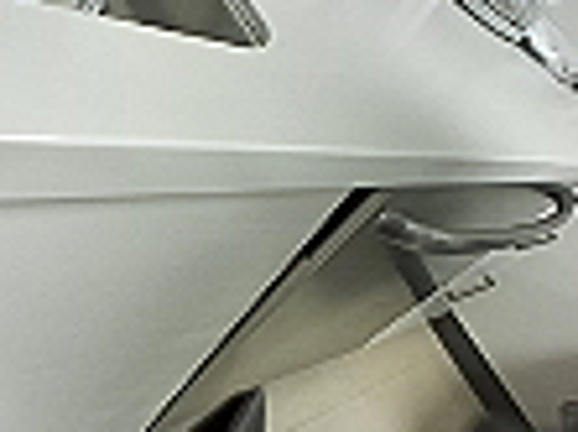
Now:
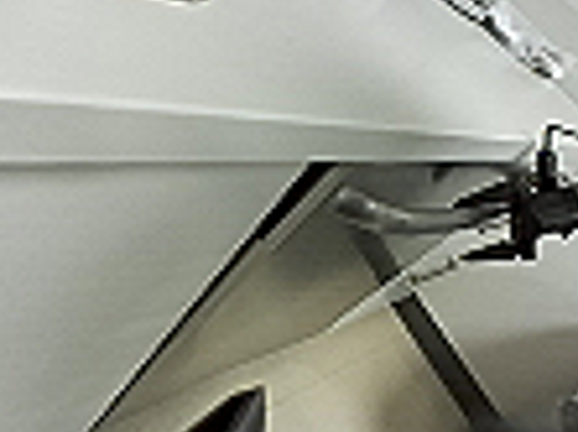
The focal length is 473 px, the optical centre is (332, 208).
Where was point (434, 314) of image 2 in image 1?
[471, 331]
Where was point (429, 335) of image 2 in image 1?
[466, 352]
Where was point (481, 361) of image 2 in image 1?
[517, 377]
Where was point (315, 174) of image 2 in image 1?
[357, 199]
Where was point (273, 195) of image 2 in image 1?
[318, 217]
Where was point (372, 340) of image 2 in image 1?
[408, 357]
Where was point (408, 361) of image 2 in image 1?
[445, 378]
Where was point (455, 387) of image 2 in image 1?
[491, 403]
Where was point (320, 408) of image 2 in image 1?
[356, 423]
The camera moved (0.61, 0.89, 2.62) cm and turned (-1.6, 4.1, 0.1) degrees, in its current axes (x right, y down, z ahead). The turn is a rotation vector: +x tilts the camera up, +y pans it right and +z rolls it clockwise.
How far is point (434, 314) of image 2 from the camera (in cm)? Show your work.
Same point in image 1: (471, 331)
Lens distortion: small
Corrected for the turn = (471, 331) rotated by (1.6, -4.1, -0.1) degrees = (434, 315)
Shift in y = 315 − 314 = 1 px, too small to triangulate
Estimated depth ≈ 159.4 cm
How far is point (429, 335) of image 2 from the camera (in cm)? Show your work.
Same point in image 1: (466, 352)
Lens distortion: small
Corrected for the turn = (466, 352) rotated by (1.6, -4.1, -0.1) degrees = (429, 335)
Shift in x = 429 − 429 = 0 px, too small to triangulate
Estimated depth ≈ 161.1 cm
